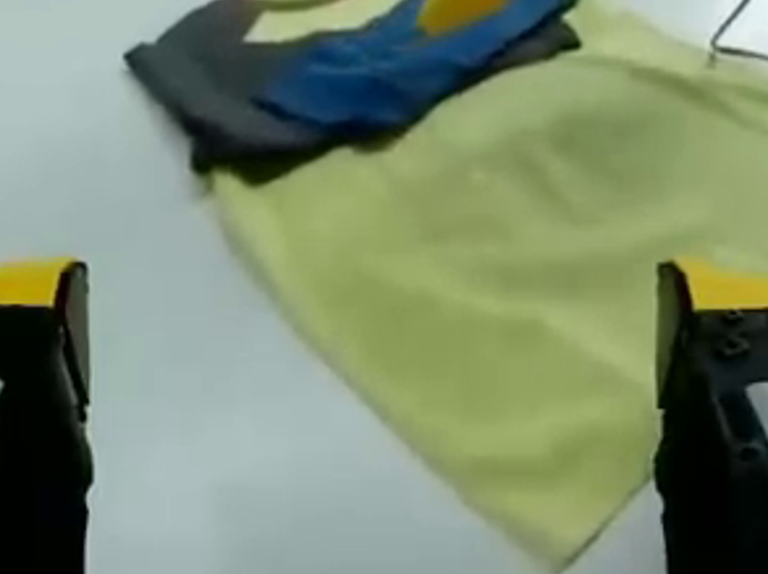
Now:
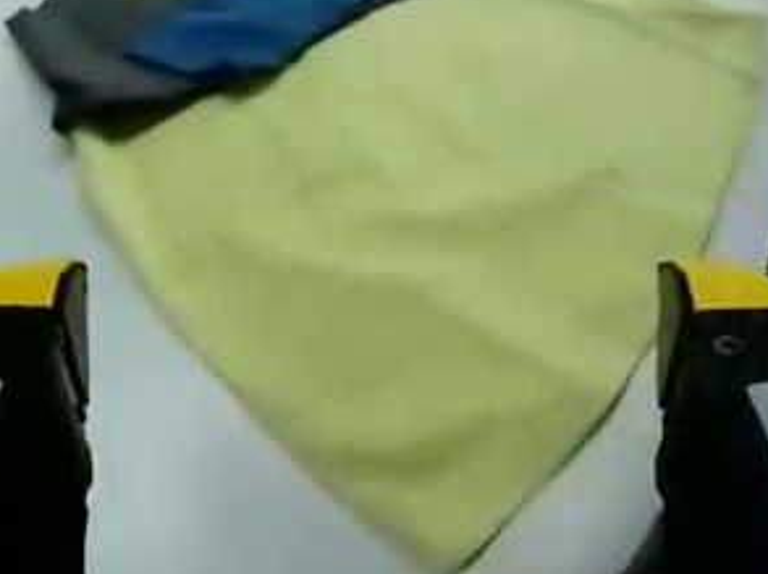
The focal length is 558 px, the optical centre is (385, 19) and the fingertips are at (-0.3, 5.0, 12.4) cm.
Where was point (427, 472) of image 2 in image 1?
[544, 480]
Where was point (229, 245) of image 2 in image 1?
[367, 284]
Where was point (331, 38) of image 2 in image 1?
[451, 100]
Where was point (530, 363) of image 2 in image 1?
[630, 391]
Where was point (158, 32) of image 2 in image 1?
[286, 81]
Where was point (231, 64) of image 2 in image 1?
[364, 119]
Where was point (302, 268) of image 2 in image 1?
[437, 307]
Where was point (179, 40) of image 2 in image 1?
[309, 92]
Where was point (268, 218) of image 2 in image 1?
[402, 262]
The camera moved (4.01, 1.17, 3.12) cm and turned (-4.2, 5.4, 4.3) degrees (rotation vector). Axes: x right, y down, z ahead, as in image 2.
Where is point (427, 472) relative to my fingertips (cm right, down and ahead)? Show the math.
Match in image 1: (544, 480)
Lens distortion: too large to triangulate
Depth by eye: about 12.4 cm
Right of the camera: about 1.2 cm
Down from the camera: about 13.4 cm
From the fingertips = (right, down, depth) - fingertips = (1.2, 13.4, 12.4) - (-0.3, 5.0, 12.4) = (1.5, 8.4, 0.0) cm
Between the fingers? no
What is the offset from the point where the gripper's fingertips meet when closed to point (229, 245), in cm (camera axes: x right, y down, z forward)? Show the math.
Match in image 1: (367, 284)
Lens distortion: too large to triangulate
Depth by eye: about 19.7 cm
Right of the camera: about -6.0 cm
Down from the camera: about 8.7 cm
From the fingertips = (right, down, depth) - fingertips = (-6.0, 8.7, 19.7) - (-0.3, 5.0, 12.4) = (-5.7, 3.7, 7.3) cm
Between the fingers? no
